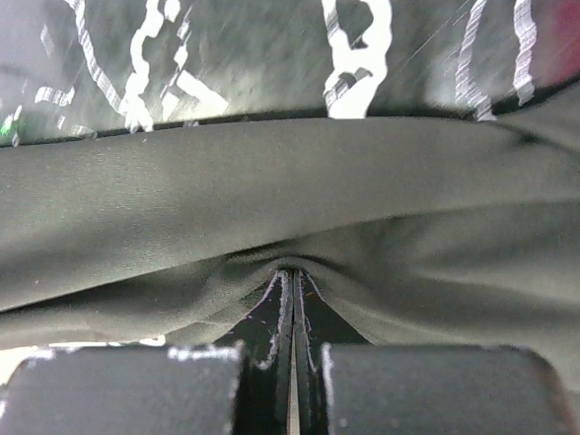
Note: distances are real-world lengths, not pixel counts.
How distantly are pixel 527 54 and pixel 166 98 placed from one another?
0.111 meters

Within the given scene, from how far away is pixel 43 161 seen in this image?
0.139m

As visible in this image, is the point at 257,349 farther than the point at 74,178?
No

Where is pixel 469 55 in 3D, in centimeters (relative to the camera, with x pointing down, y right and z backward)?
(-4.7, 5.2, -11.2)

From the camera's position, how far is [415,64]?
0.115 metres

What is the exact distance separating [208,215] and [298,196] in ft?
0.103

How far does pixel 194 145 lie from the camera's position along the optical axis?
0.426 feet

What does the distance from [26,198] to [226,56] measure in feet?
0.293

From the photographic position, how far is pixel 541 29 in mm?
107

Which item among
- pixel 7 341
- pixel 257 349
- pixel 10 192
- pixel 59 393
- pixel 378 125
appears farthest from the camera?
pixel 7 341

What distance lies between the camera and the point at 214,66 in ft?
0.402

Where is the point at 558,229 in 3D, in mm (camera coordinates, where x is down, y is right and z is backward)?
(4, 89, -125)

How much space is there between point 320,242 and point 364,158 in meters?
0.033

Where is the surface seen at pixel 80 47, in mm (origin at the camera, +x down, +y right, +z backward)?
(-54, -67, -125)

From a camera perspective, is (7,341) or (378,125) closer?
(378,125)

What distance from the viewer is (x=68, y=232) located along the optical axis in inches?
5.50

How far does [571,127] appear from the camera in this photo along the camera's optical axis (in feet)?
0.369

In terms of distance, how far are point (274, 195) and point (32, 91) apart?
9.1 cm

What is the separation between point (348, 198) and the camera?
0.126 m

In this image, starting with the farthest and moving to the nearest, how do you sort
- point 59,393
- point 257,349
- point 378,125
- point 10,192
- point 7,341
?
1. point 7,341
2. point 10,192
3. point 378,125
4. point 257,349
5. point 59,393

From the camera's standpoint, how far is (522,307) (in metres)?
0.133

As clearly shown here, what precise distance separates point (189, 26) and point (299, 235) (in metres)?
0.074

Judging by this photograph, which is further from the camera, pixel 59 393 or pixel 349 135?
pixel 349 135
